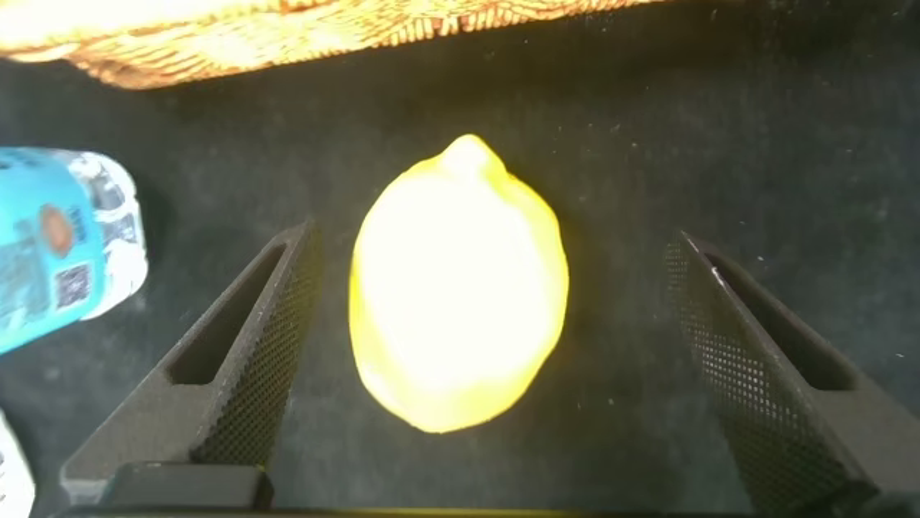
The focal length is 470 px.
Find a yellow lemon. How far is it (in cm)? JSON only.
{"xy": [457, 288], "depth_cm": 11.6}
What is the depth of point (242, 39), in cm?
12.5
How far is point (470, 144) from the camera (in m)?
0.121
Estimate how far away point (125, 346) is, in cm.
18.3
